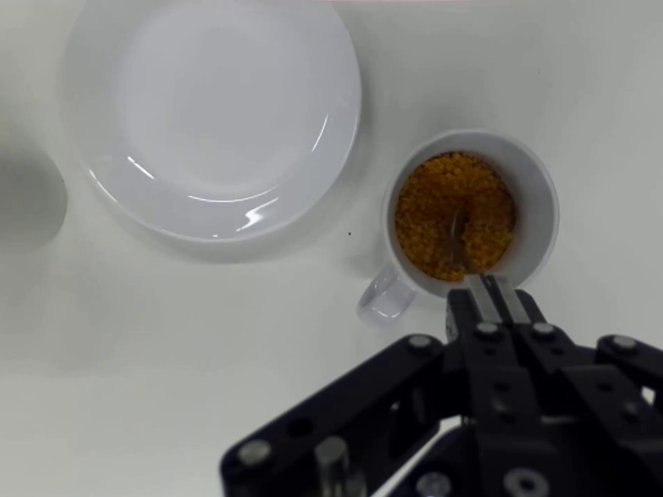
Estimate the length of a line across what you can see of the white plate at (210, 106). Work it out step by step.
Real size ≈ 18.7 cm
Edge pixels: (64, 120), (358, 120)
Size in the image = 358 - 64 = 294 px
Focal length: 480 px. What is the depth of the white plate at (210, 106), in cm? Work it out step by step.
Distance from the camera = focal length · real size / size in the image = 480 · 18.7 / 294 = 30.5 cm
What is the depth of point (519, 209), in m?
0.266
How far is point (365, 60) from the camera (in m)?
0.320
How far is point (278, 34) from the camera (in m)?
0.313
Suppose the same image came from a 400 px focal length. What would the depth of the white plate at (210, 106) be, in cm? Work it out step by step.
Distance from the camera = focal length · real size / size in the image = 400 · 18.7 / 294 = 25.4 cm
